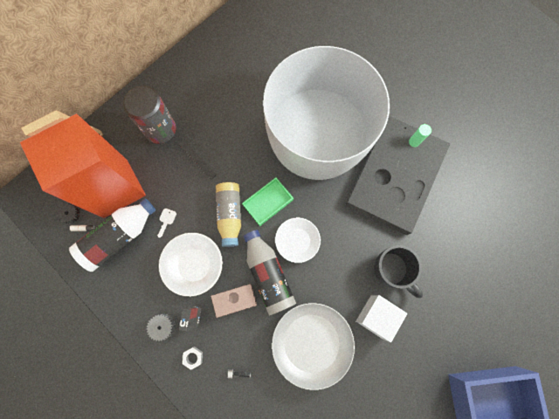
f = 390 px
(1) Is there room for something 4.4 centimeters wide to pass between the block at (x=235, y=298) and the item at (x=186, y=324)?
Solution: no
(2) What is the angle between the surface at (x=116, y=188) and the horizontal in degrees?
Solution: around 90 degrees
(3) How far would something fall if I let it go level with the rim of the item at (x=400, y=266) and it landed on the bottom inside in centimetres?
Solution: around 5.7 centimeters
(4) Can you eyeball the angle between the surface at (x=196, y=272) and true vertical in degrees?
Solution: around 90 degrees
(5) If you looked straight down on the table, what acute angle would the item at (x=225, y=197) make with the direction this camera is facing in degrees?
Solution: around 7 degrees
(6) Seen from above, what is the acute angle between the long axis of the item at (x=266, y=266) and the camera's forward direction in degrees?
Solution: around 27 degrees
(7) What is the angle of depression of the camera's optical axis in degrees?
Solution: around 78 degrees
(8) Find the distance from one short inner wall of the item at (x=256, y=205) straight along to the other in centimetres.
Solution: around 8.0 centimeters
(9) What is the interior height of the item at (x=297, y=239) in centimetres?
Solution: around 1.8 centimeters
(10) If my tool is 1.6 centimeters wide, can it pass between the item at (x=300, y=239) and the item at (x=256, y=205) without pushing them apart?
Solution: yes
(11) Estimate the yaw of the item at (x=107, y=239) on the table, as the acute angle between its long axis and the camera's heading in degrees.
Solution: around 46 degrees
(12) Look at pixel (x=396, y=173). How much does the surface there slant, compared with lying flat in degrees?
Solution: around 1 degree
